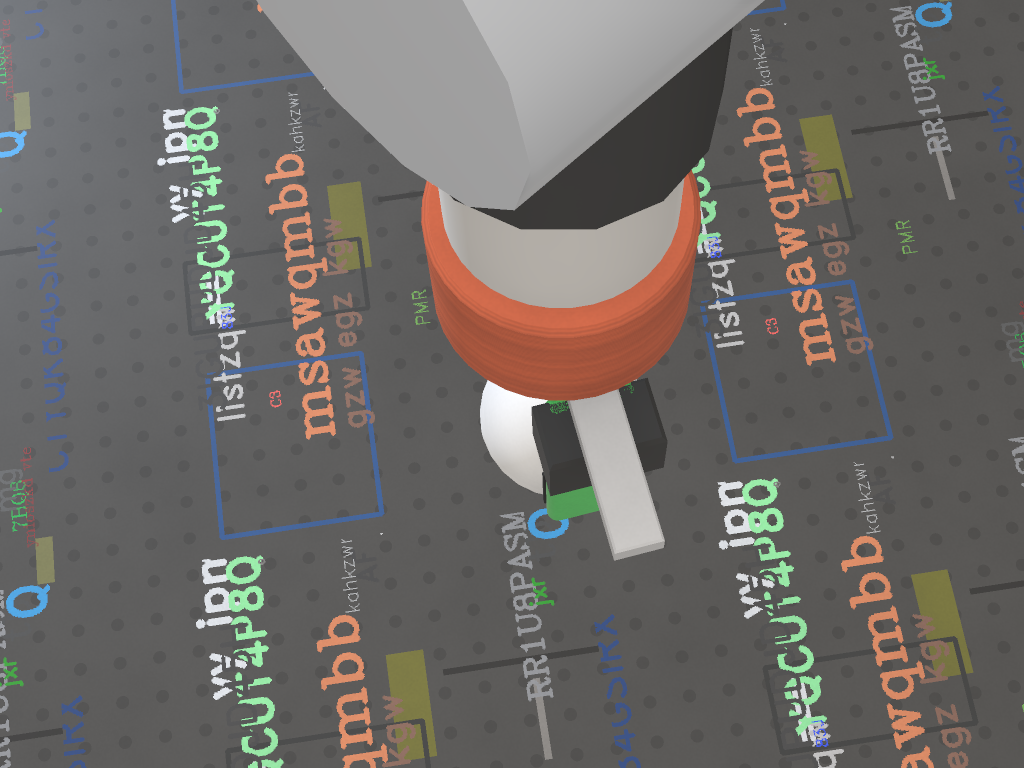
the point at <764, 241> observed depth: 60.7 cm
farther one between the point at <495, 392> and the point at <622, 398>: the point at <495, 392>
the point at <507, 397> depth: 44.5 cm
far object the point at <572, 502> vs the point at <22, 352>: the point at <22, 352>
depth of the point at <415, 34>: 22.6 cm
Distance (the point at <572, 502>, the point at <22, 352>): 24.9 cm
